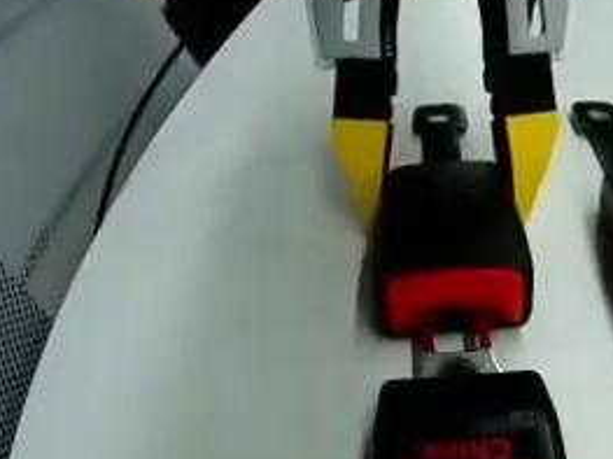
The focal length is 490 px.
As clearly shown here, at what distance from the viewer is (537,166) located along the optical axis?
0.564 feet

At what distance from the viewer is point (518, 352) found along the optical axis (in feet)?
0.492

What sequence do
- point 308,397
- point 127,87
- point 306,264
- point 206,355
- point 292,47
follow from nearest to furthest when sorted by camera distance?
point 308,397 < point 206,355 < point 306,264 < point 127,87 < point 292,47

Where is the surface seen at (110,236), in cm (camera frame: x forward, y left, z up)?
(25.0, 10.6, -0.3)

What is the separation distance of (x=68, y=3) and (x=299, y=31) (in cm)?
20.2

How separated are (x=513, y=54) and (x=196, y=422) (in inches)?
6.86

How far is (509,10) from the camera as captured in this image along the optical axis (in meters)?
0.158

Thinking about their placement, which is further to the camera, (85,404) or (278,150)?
(278,150)

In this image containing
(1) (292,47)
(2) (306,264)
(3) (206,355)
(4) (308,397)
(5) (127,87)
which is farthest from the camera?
(1) (292,47)

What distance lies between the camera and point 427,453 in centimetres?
10.5

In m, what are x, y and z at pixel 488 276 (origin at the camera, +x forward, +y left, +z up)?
(0.141, -0.054, -0.014)

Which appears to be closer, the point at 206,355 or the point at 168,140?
the point at 206,355

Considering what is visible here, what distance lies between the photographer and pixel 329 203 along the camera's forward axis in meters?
0.228

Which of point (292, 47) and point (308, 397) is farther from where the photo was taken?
point (292, 47)

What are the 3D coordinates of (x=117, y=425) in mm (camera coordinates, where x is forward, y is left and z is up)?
(167, 75, -70)

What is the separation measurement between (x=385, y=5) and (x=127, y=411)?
0.177m

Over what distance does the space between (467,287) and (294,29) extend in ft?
1.116

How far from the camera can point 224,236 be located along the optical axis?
0.746 feet

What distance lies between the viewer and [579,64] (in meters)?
0.288

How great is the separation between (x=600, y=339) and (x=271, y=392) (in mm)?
116

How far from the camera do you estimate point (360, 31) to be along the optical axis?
170mm

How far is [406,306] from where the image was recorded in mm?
151

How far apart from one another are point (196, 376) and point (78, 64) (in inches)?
10.00
